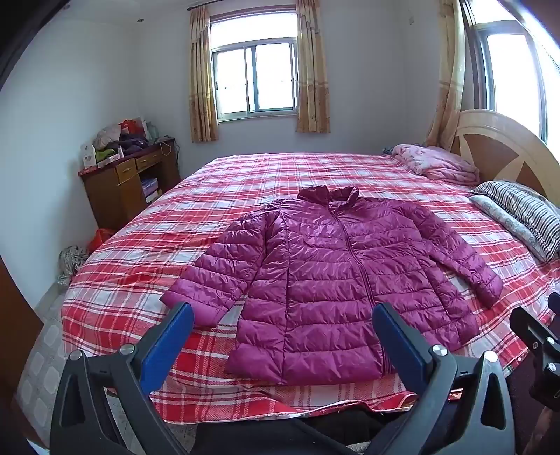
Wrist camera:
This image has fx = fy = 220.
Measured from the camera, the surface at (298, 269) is 43.9 centimetres away.
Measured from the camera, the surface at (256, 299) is 38.7 centimetres away.
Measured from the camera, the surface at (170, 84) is 193.0 centimetres away.
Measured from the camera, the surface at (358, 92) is 192.7 centimetres away.
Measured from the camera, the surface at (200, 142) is 238.9 centimetres away.
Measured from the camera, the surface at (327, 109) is 202.2 centimetres away.
